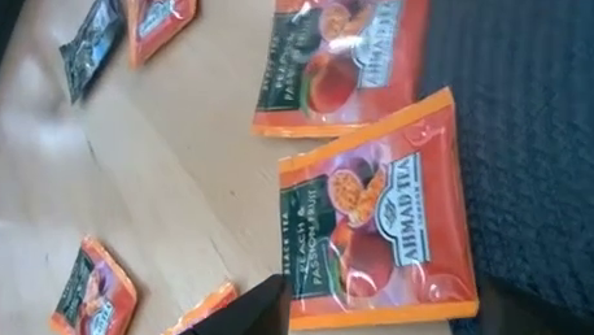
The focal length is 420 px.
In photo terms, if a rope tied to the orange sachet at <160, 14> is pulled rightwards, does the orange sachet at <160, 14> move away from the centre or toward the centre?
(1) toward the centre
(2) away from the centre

(1) toward the centre

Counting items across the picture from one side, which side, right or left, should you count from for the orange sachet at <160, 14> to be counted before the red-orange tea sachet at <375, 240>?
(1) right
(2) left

(2) left

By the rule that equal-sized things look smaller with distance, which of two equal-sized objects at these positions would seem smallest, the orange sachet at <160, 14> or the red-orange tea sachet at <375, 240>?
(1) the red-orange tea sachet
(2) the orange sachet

(2) the orange sachet

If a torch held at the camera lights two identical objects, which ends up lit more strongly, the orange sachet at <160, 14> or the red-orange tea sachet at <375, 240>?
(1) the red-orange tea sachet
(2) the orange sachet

(1) the red-orange tea sachet

